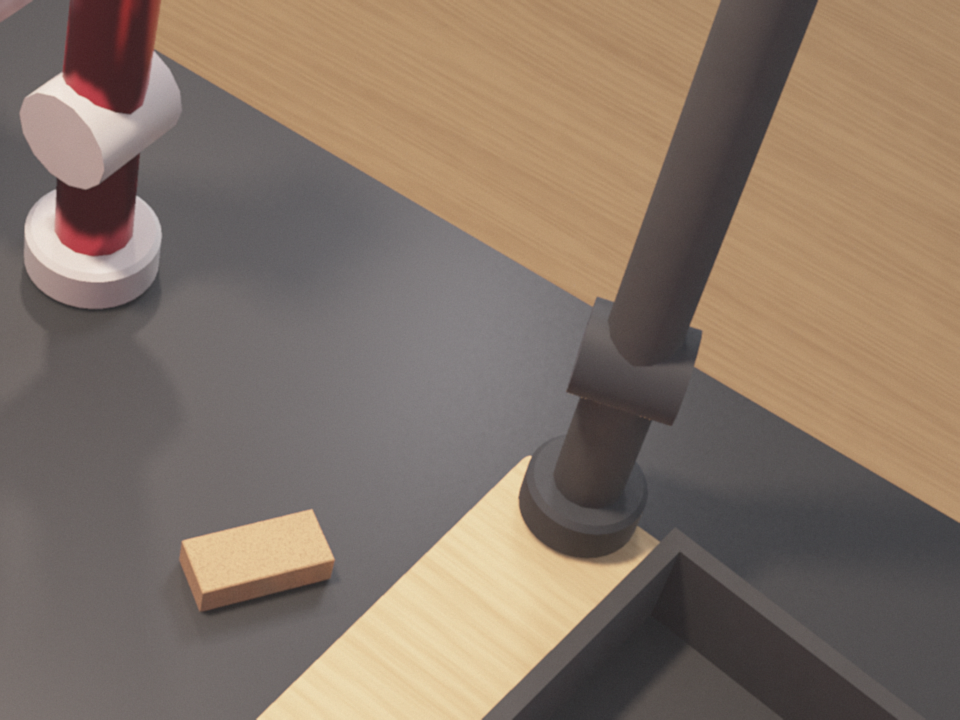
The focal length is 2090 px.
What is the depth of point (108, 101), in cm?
127.7
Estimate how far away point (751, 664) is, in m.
1.283
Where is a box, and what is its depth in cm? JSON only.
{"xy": [256, 560], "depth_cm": 127.2}
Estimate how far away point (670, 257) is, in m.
1.160
